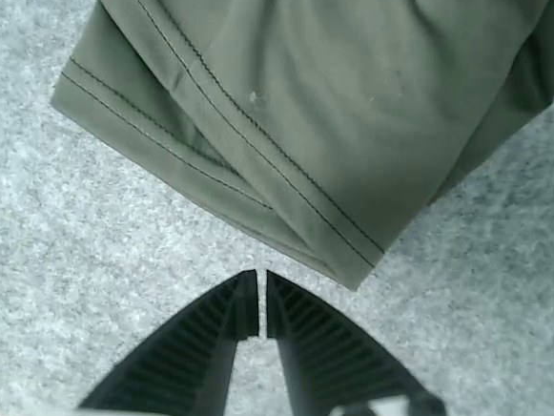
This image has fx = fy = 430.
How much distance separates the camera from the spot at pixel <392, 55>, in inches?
5.9
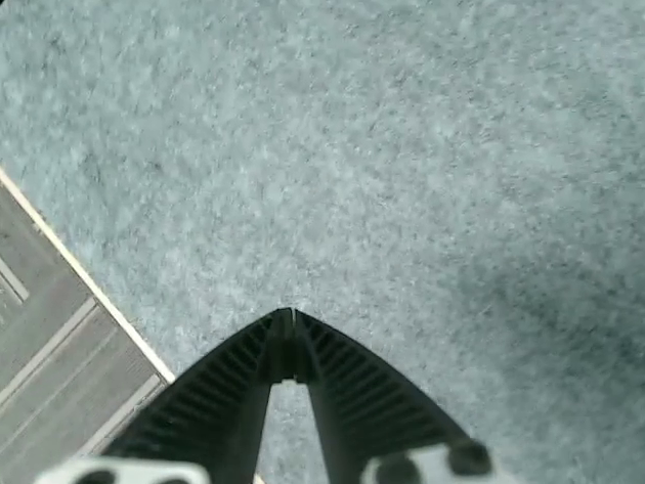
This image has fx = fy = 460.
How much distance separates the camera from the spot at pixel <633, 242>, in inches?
8.4
